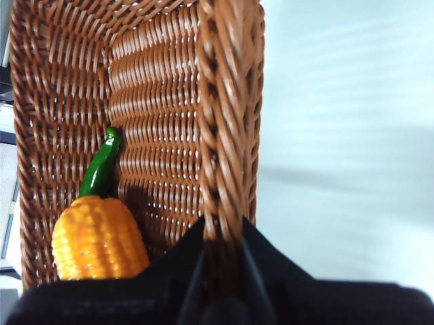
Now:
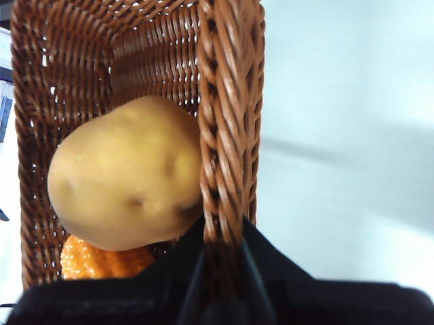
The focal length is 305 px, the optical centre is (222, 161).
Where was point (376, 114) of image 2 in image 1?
[296, 174]
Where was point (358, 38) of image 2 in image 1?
[278, 115]
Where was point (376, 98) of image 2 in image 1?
[295, 161]
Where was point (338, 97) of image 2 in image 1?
[269, 161]
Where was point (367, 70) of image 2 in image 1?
[286, 139]
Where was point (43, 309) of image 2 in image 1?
on the gripper
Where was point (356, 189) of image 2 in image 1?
[288, 236]
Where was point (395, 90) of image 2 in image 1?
[307, 154]
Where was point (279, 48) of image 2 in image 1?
hidden
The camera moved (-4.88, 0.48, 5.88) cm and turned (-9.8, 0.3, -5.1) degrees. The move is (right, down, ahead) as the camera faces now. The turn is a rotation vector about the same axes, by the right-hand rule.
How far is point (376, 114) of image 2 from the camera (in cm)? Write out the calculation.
Same point in image 1: (296, 174)
Lens distortion: small
Without the rotation = (296, 174) rotated by (9.8, -0.3, 5.1) degrees = (296, 128)
Disparity in x = 296 - 376 = -80 px
Pixels from centre = 296 - 222 = 74 px
Depth = (focal length * move right - pixels from centre * move ahead) / disparity = (305 * (-4.88) - 74 * 5.88) / (-80) = (-1488.4 - 435.12) / (-80) = -1923.52 / (-80) = 24.0 cm
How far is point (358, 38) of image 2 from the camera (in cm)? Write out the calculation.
Same point in image 1: (278, 115)
Lens distortion: small
Without the rotation = (278, 115) rotated by (9.8, -0.3, 5.1) degrees = (285, 65)
Disparity in x = 285 - 358 = -73 px
Pixels from centre = 285 - 222 = 63 px
Depth = (focal length * move right - pixels from centre * move ahead) / disparity = (305 * (-4.88) - 63 * 5.88) / (-73) = (-1488.4 - 370.44) / (-73) = -1858.84 / (-73) = 25.5 cm
